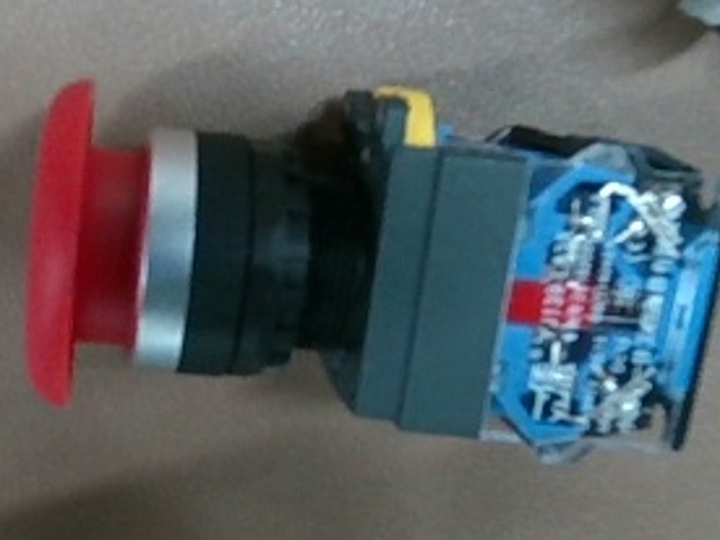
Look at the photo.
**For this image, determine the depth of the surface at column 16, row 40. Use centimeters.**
~12.9 cm

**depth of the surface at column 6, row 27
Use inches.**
~5.0 in

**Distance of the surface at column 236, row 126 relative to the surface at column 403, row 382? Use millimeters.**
~43 mm

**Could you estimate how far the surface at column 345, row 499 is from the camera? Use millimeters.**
~150 mm

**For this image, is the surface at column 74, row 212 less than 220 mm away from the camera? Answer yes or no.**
yes

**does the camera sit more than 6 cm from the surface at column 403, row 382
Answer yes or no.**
yes

